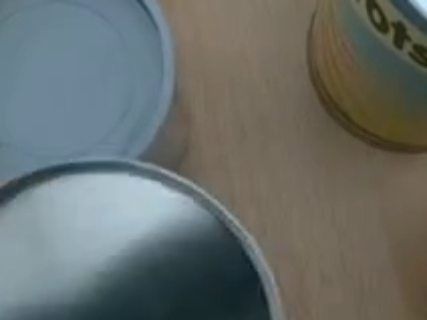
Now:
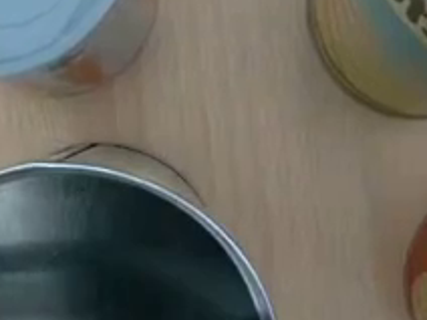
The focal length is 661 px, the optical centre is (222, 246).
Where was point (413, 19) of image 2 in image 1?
[399, 45]
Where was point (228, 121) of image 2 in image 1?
[249, 181]
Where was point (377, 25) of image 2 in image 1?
[370, 60]
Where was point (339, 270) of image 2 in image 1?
[371, 305]
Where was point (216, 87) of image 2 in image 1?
[234, 153]
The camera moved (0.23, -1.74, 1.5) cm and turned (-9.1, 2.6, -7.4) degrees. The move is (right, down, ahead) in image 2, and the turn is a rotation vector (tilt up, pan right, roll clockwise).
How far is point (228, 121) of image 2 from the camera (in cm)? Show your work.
In image 1: (249, 181)
Lens distortion: small
Corrected for the turn = (249, 181) rotated by (9.1, -2.6, 7.4) degrees = (235, 75)
Parallax in y = 75 - 121 = -46 px
Pixels from centre = 75 - 246 = -171 px
Depth = (focal length * move down - pixels from centre * move ahead) / parallax = (661 * (-1.74) - (-171) * 1.5) / (-46) = (-1150.14 - (-256.5)) / (-46) = -893.64 / (-46) = 19.4 cm
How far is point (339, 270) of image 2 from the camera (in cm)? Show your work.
In image 1: (371, 305)
Lens distortion: small
Corrected for the turn = (371, 305) rotated by (9.1, -2.6, 7.4) degrees = (337, 217)
Parallax in y = 217 - 270 = -53 px
Pixels from centre = 217 - 246 = -29 px
Depth = (focal length * move down - pixels from centre * move ahead) / parallax = (661 * (-1.74) - (-29) * 1.5) / (-53) = (-1150.14 - (-43.5)) / (-53) = -1106.64 / (-53) = 20.9 cm
